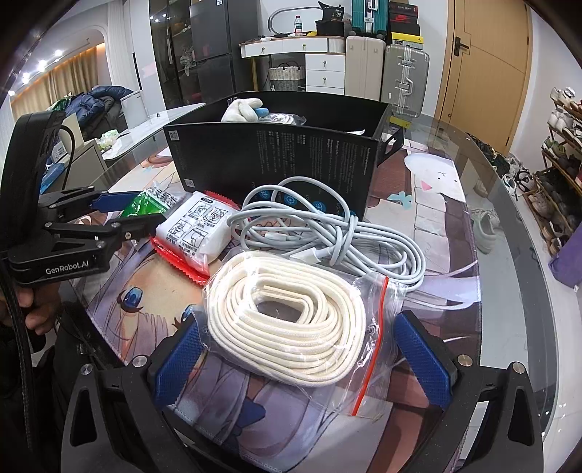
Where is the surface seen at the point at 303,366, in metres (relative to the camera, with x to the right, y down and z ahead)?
(0.001, 0.050, 0.088)

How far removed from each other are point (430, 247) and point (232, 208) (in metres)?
0.15

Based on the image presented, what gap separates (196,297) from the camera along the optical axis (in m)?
0.13

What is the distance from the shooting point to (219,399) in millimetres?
90

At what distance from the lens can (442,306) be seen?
4.73 inches

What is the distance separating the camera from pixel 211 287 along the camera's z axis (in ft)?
0.35

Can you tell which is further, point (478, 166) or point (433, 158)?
point (478, 166)

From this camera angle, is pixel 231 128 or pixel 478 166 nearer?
pixel 231 128

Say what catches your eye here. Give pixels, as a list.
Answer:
- green packet (146,205)
- tangled grey-white cable (327,233)

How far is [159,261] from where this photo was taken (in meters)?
0.15

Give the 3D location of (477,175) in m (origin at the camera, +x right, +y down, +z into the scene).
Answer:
(0.295, -0.128, 0.274)

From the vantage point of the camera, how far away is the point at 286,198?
6.17 inches

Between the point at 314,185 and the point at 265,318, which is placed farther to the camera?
the point at 314,185

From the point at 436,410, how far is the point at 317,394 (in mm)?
67

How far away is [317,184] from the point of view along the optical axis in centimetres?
13.1

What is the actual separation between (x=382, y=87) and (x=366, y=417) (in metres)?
1.98

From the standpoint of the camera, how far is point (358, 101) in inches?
6.97

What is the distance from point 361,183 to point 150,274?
16.0cm
